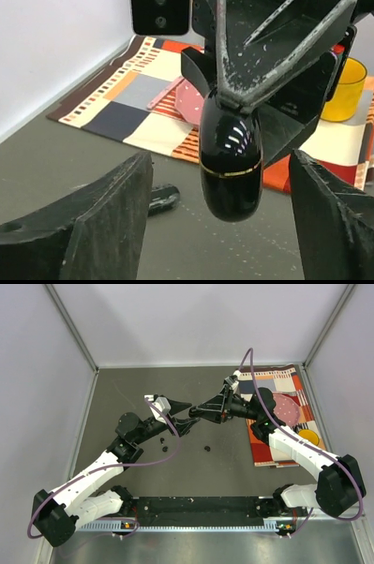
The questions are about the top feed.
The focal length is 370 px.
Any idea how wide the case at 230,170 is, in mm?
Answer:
22
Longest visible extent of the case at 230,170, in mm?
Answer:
41
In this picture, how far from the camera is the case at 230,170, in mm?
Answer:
123
